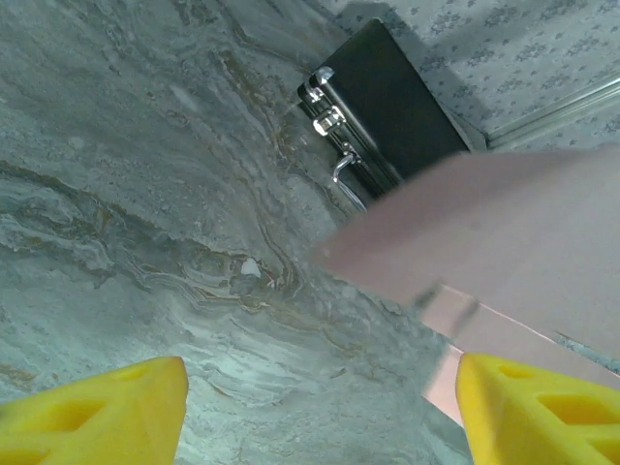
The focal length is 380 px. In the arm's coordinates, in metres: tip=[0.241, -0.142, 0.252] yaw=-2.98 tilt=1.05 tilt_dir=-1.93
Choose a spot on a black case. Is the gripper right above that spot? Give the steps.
Black case: pixel (366, 101)
Going straight down, the gripper lands at: (94, 387)
Error right in the image ≈ 0.217 m
Error up in the image ≈ 0.326 m
Image right, in the arm's axes = (cos(yaw), sin(yaw)) = (cos(-2.98), sin(-2.98)) = (-0.987, -0.161)
Image up, in the arm's axes = (-sin(yaw), cos(yaw)) = (0.161, -0.987)
Move = error right · image right + error up · image up = 0.217 · (-0.987, -0.161) + 0.326 · (0.161, -0.987) = (-0.162, -0.357) m
Goal = tip + move = (0.241, -0.142) + (-0.162, -0.357) = (0.079, -0.499) m
Distance to move = √((-0.162)² + (-0.357)²) = 0.392 m
Lined up (within 0.02 m)? 0.392 ≥ 0.02, so no
